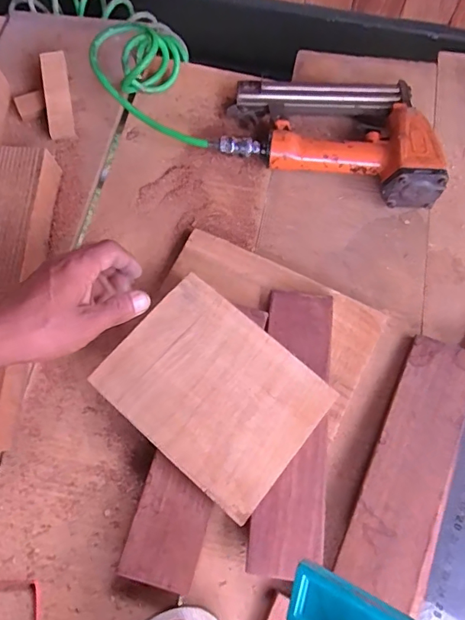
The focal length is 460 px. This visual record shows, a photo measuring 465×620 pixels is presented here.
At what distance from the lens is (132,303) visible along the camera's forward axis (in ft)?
1.315

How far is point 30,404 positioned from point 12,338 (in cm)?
14.5

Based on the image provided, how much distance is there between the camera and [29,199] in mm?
489

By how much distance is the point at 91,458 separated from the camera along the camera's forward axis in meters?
0.446

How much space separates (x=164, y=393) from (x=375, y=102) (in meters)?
0.415

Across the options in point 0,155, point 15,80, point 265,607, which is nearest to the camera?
point 265,607

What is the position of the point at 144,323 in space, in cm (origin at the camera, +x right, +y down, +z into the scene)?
(-8.7, 1.3, 45.2)

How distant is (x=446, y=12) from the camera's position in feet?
1.934

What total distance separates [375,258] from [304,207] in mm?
99

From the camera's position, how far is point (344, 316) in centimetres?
47.7

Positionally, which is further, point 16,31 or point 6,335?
point 16,31

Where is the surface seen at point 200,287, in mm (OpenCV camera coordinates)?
(-32, -23, 463)

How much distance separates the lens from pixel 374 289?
498 mm

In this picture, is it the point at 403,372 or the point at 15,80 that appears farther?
the point at 15,80

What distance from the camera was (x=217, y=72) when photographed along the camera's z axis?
0.593 meters

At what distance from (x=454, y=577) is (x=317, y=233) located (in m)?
0.356

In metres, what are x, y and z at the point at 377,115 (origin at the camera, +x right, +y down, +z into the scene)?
(0.173, -0.232, 0.551)

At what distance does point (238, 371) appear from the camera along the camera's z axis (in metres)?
0.434

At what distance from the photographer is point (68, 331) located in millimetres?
366

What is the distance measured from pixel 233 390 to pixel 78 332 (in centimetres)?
14.9

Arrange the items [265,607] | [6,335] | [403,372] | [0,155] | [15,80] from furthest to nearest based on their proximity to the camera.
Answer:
[15,80] > [0,155] > [403,372] > [265,607] > [6,335]

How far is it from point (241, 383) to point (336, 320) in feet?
0.401

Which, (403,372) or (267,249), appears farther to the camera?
(267,249)
